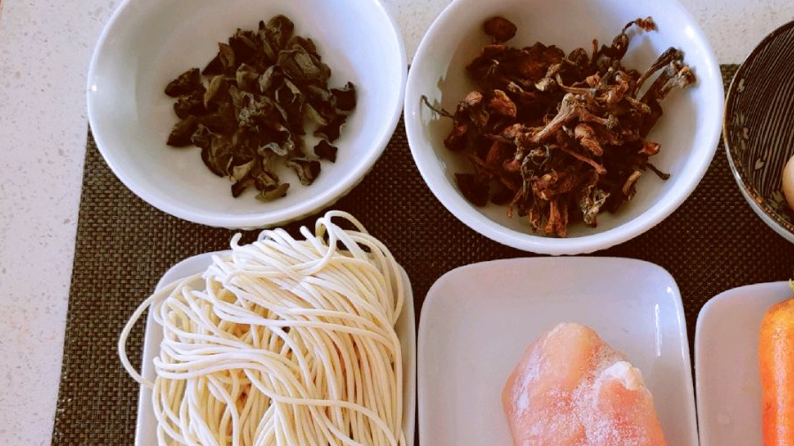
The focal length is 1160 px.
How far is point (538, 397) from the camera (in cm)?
49.8
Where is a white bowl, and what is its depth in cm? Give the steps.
Position in the image: (194, 37)
Endpoints: (92, 123), (393, 21)
Size in the image = √((393 - 92)² + (123 - 21)²) = 318 px
Physical size ≈ 14.4 cm
Distance = focal length × physical size / size in the image = 1160 × 14.4 / 318 = 52.5 cm
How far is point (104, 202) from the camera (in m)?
0.55
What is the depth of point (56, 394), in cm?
53.9
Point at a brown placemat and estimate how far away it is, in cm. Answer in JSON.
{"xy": [703, 271], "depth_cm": 54.4}
